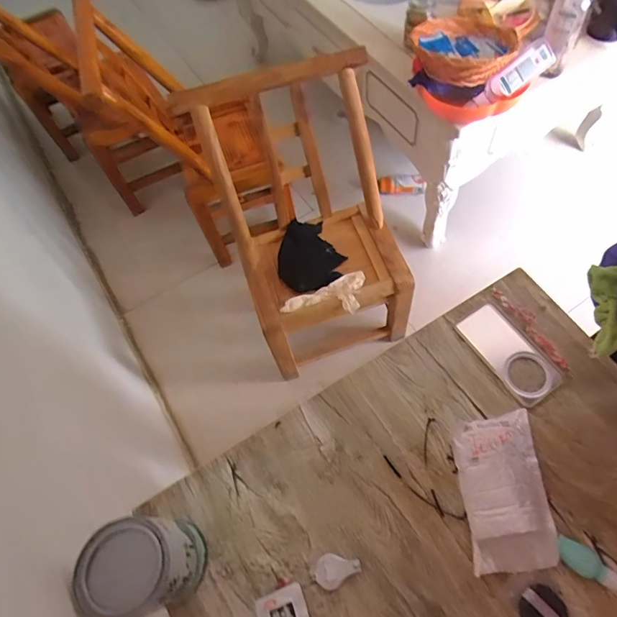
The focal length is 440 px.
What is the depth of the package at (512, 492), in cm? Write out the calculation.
Edge pixels: (492, 417), (519, 572)
Real size ≈ 20.2 cm
Size in the image = sqrt((519 - 492)^2 + (572 - 417)^2) = 157 px
Distance from the camera = focal length * real size / size in the image = 440 * 20.2 / 157 = 56.6 cm
